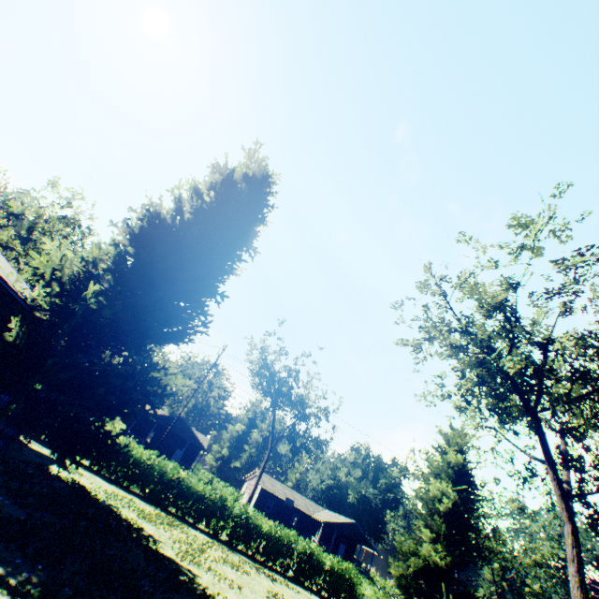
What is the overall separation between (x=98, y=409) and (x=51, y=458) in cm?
598

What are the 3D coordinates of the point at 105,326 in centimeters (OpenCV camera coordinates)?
(-849, 117, 1309)

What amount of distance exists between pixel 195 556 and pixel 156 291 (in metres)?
11.3

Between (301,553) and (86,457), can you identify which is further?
(301,553)

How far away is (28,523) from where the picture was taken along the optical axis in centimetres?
740

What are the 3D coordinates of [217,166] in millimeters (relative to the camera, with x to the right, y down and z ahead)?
(-5281, -8600, 19312)

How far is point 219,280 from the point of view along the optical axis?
1675 centimetres

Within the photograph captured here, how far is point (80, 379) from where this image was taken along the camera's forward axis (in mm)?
11648

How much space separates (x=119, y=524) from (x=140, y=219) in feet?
43.6

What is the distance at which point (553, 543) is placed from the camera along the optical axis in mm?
71250

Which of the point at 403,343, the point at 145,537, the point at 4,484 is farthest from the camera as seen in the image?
the point at 403,343

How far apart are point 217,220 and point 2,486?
13.4 meters

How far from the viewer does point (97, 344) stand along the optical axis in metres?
13.5

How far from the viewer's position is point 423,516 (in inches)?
972

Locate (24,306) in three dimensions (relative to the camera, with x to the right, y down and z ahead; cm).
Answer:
(-1033, 26, 1127)

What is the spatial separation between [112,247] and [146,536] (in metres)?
11.8

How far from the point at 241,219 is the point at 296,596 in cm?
2102

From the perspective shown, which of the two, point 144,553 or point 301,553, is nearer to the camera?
point 144,553

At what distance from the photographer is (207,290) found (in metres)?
15.4

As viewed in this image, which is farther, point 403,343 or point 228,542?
point 403,343

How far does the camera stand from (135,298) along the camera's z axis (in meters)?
12.9

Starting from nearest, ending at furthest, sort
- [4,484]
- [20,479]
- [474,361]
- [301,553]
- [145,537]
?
[4,484] → [20,479] → [145,537] → [474,361] → [301,553]

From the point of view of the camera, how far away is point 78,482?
13102 mm
